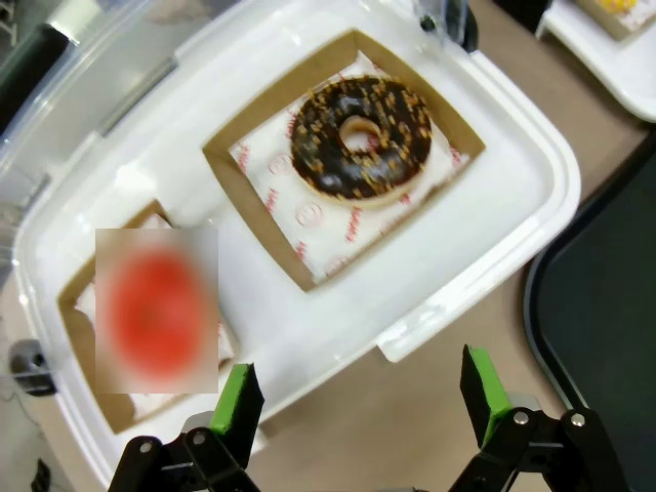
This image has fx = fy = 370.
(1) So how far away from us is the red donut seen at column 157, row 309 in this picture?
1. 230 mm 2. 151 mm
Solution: 1.
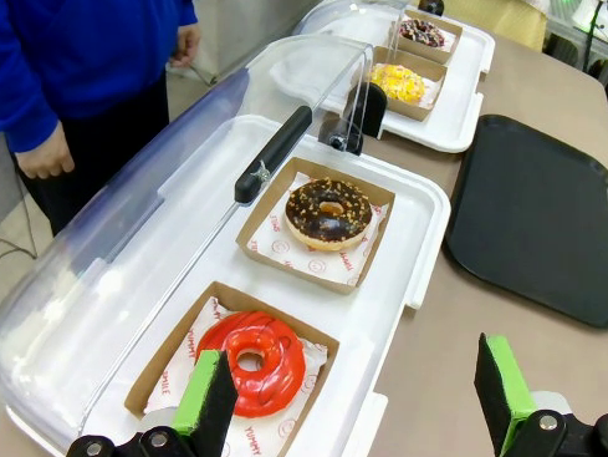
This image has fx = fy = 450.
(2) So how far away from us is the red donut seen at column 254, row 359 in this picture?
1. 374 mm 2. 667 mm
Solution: 1.
